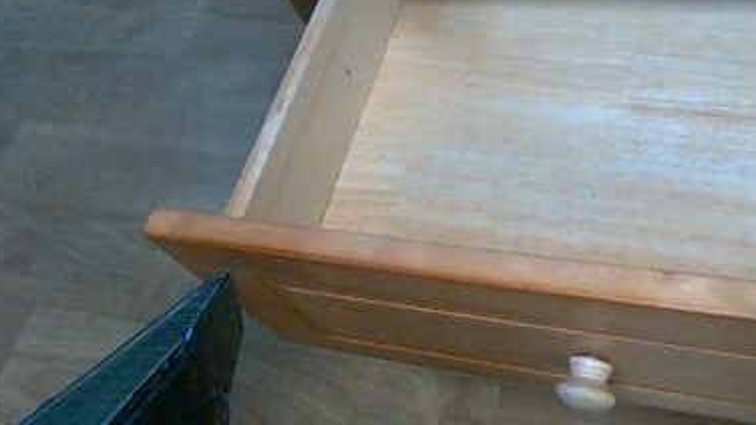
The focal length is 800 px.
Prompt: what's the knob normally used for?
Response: it's for gripping to pull something open or push it shut.

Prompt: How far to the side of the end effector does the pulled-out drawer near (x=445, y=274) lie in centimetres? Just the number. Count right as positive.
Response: -2.4

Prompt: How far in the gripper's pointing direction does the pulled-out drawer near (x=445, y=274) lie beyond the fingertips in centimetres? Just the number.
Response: 15.3

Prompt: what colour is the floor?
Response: greyish brown

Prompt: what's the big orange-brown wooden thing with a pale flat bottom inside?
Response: an open drawer

